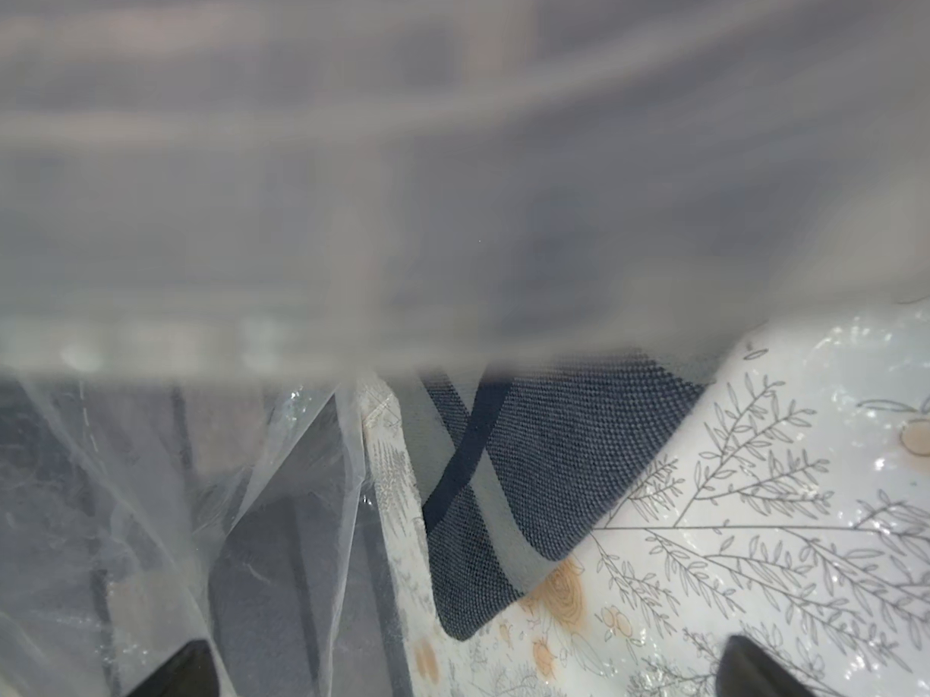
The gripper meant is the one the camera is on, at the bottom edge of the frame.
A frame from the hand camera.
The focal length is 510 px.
Along the approach direction, how far is the scarf located at (545, 469) past the fingertips? Report lengths in cm. No need to be exact. Format: JSON
=> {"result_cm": 12}
Tell me which way, left or right, the TCP should go for the scarf located at (545, 469). Format: JSON
=> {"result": "right"}
